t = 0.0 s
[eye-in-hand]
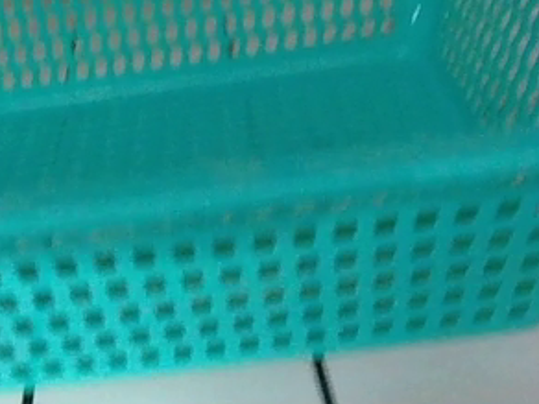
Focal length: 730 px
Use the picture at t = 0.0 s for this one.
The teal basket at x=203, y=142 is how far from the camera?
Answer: about 35.3 cm
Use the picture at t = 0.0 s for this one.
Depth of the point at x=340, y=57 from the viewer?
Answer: about 39.3 cm
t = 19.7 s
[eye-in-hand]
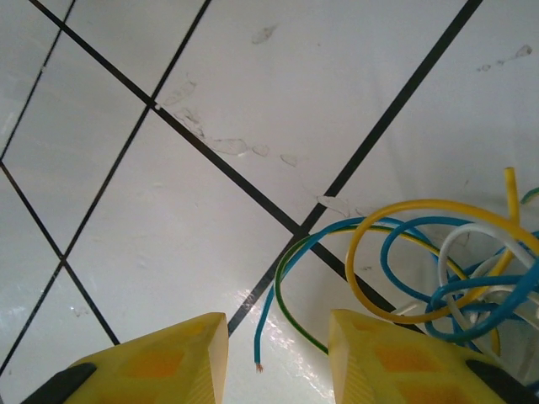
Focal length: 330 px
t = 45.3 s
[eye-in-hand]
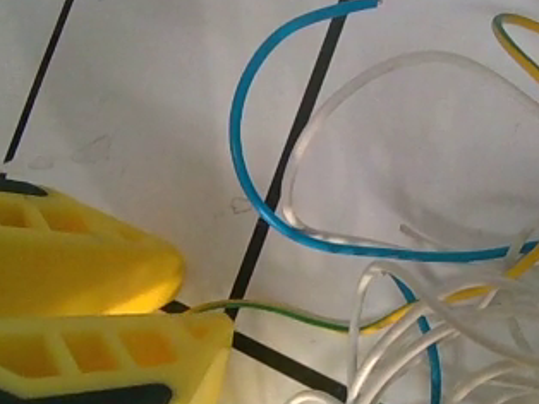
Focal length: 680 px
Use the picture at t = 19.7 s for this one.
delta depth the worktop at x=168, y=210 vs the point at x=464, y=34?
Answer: about 5.0 cm
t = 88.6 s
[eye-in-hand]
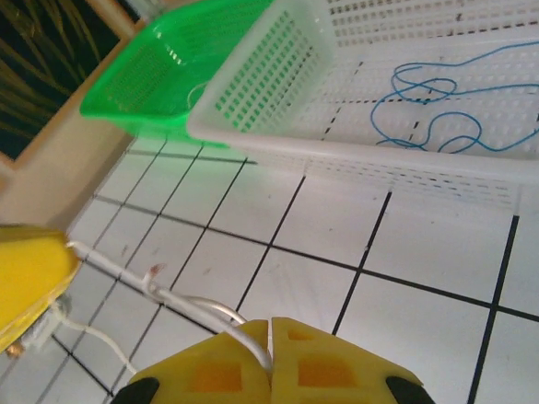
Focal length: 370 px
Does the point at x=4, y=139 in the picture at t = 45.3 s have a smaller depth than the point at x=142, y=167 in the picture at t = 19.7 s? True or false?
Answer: false
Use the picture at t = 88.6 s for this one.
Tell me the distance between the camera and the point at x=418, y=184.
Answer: about 27.8 cm
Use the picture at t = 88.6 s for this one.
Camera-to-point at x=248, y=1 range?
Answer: about 54.6 cm
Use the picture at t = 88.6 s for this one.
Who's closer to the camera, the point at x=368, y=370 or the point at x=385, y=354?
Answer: the point at x=368, y=370
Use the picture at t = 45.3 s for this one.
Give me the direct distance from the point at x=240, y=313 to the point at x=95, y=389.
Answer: about 5.5 cm
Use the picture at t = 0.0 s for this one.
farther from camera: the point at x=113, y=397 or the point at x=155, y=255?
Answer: the point at x=113, y=397
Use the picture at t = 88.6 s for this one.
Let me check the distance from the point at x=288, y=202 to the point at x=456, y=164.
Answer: about 20.9 cm
